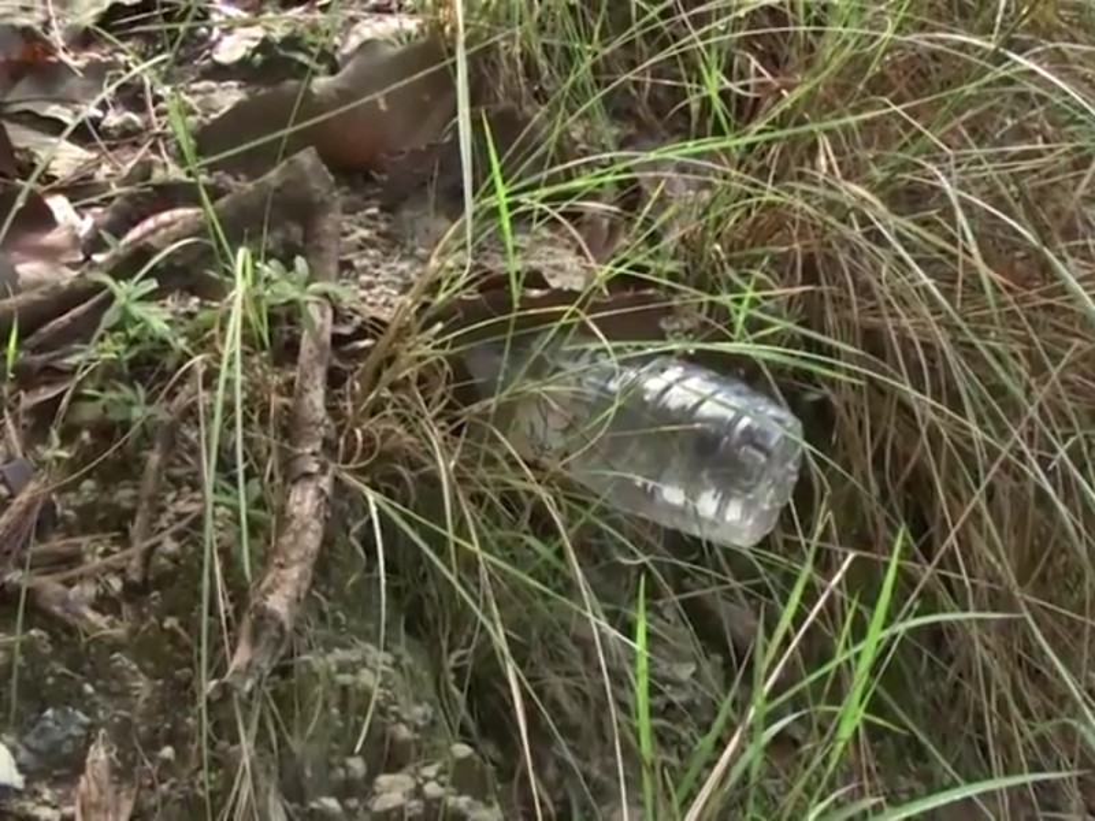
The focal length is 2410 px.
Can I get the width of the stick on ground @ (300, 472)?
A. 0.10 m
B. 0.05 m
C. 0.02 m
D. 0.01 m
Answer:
C
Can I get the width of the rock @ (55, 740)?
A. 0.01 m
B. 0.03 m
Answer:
B
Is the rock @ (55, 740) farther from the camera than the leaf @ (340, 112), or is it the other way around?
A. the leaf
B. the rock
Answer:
A
